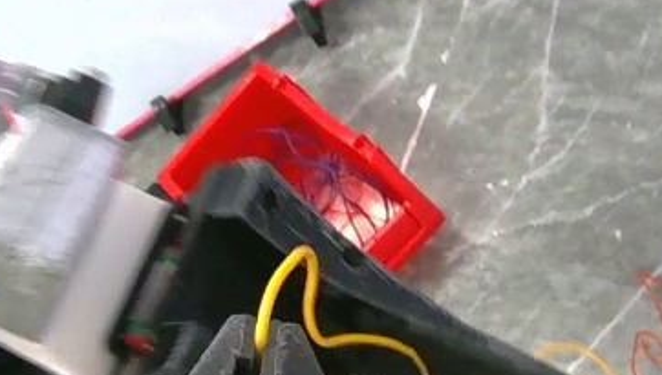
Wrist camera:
- depth of the spot at pixel 364,284 (cm): 23.6
- less depth (the spot at pixel 558,63 vs the spot at pixel 19,319): spot at pixel 19,319
- the spot at pixel 242,308/the spot at pixel 522,225 farther from lens: spot at pixel 522,225
